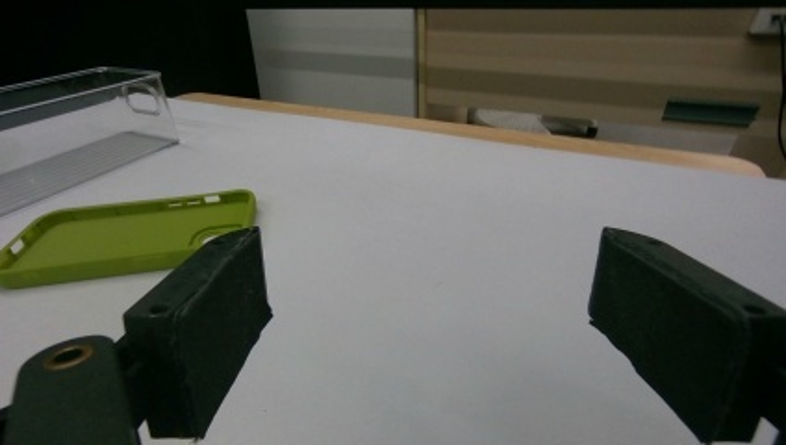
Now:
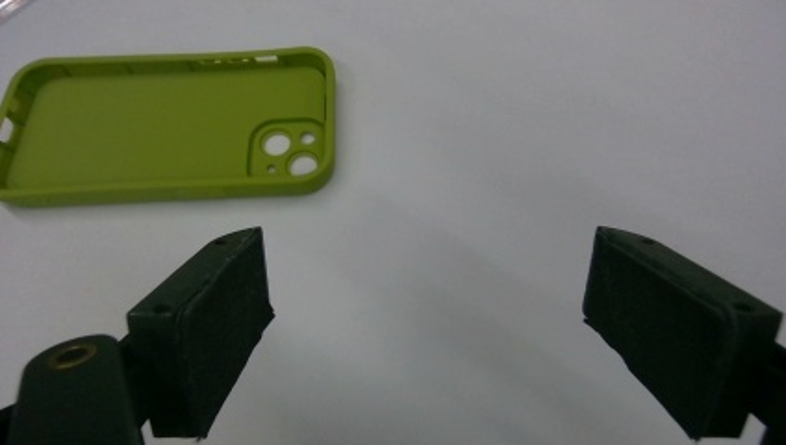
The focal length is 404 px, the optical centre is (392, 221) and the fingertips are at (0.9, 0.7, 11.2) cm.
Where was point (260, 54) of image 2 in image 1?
[208, 195]
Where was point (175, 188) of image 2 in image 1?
[132, 260]
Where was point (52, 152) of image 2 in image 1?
[46, 257]
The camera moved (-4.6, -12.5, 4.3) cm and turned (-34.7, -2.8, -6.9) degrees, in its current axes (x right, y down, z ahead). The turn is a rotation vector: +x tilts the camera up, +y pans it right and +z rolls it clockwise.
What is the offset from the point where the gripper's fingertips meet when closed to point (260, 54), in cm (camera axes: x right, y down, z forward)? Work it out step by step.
In image 1: (208, 195)
Lens distortion: small
Corrected for the turn = (208, 195) rotated by (34.7, 2.8, 6.9) degrees = (206, -125)
Disparity in y = -125 - 54 = -179 px
Pixels from centre = -125 - 221 = -346 px
Depth = (focal length × move down - pixels from centre × move ahead) / disparity = (404 × (-12.5) - (-346) × 4.3) / (-179) = (-5050 - (-1487.8)) / (-179) = -3562.2 / (-179) = 19.9 cm
Right of the camera = (x - centre x) × depth / focal length = (260 - 392) × 19.9 / 404 = -6.5 cm
Down from the camera = (y - centre y) × depth / focal length = (54 - 221) × 19.9 / 404 = -8.2 cm
Offset = (right, down, depth) - fingertips = (-6.5, -8.2, 19.9) - (0.9, 0.7, 11.2) = (-7.4, -8.9, 8.7) cm
Between the fingers? no
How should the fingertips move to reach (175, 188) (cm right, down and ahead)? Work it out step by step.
In image 1: (132, 260)
Lens distortion: small
Corrected for the turn = (132, 260) rotated by (34.7, 2.8, 6.9) degrees = (133, -39)
Disparity in y = -39 - 188 = -227 px
Pixels from centre = -39 - 221 = -260 px
Depth = (focal length × move down - pixels from centre × move ahead) / disparity = (404 × (-12.5) - (-260) × 4.3) / (-227) = (-5050 - (-1118)) / (-227) = -3932 / (-227) = 17.3 cm
Right of the camera = (x - centre x) × depth / focal length = (175 - 392) × 17.3 / 404 = -9.3 cm
Down from the camera = (y - centre y) × depth / focal length = (188 - 221) × 17.3 / 404 = -1.4 cm
Offset = (right, down, depth) - fingertips = (-9.3, -1.4, 17.3) - (0.9, 0.7, 11.2) = (-10.2, -2.1, 6.1) cm
Between the fingers? no
